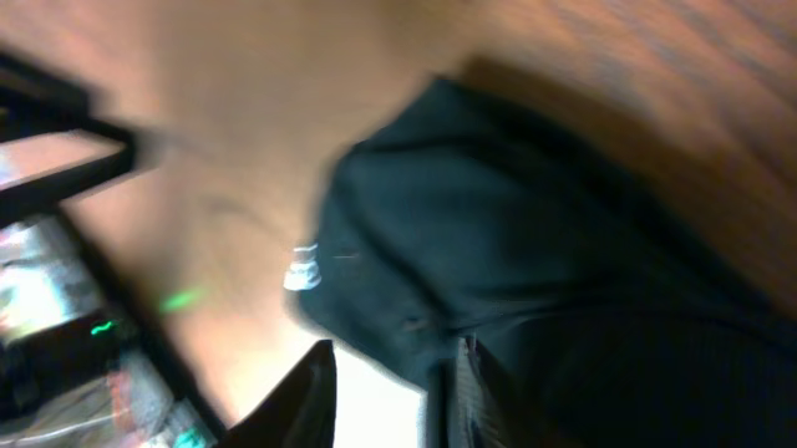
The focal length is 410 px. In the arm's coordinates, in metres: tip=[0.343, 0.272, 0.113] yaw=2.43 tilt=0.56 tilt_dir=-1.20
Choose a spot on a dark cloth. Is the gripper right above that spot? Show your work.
Dark cloth: pixel (499, 242)
Where the gripper would land: (489, 281)
Error right in the image ≈ 0.003 m
Error up in the image ≈ 0.015 m
Image right, in the arm's axes = (cos(yaw), sin(yaw)) = (cos(2.43), sin(2.43)) = (-0.757, 0.653)
Image up, in the arm's axes = (-sin(yaw), cos(yaw)) = (-0.653, -0.757)
Move = error right × image right + error up × image up = 0.003 × (-0.757, 0.653) + 0.015 × (-0.653, -0.757) = (-0.012, -0.009) m
Target = tip + move = (0.343, 0.272) + (-0.012, -0.009) = (0.331, 0.263) m
Length of the move = √((-0.012)² + (-0.009)²) = 0.015 m
Lined up (within 0.02 m)? 0.015 < 0.02, so yes
